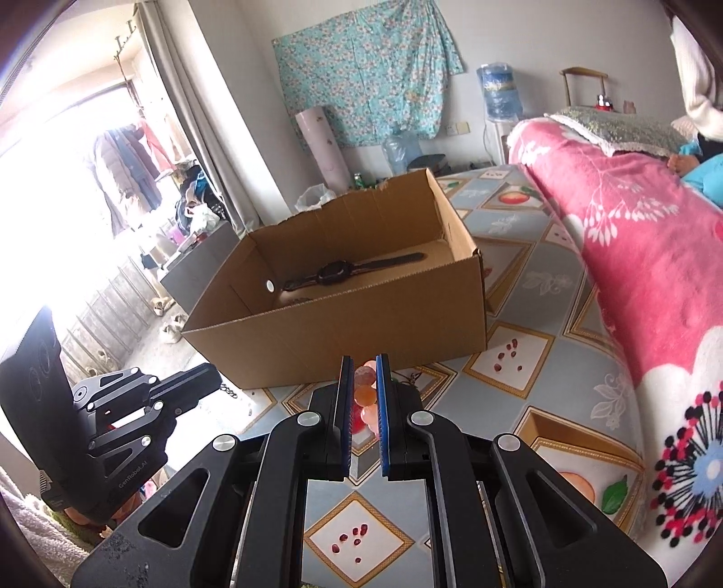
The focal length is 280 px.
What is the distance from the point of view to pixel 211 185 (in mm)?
1611

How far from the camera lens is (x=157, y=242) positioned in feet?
4.801

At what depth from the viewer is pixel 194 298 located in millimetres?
1424

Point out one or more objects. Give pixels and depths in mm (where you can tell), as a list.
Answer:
- thin chain [228,390]
- fruit-patterned bed cover [510,362]: 224 mm
- glossy pink-orange bead bracelet [365,393]

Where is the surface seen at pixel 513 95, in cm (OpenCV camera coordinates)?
(93.0, -130.7, 126.1)

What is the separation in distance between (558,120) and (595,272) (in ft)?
1.971

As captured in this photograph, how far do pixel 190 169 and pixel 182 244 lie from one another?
0.966 m

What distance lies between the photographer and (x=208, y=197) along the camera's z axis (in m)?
1.749

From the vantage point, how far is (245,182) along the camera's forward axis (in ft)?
5.701

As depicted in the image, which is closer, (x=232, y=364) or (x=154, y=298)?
(x=232, y=364)

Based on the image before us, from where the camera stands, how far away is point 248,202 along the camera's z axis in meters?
1.831

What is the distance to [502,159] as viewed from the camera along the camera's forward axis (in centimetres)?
161.6

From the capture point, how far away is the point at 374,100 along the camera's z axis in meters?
1.675

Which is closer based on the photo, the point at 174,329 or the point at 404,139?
the point at 174,329

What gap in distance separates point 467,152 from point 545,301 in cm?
201.4

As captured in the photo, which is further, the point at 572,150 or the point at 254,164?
the point at 254,164

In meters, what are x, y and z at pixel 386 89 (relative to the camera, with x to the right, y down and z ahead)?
(0.120, -1.505, 1.597)

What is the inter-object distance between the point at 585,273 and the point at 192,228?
190.9 centimetres
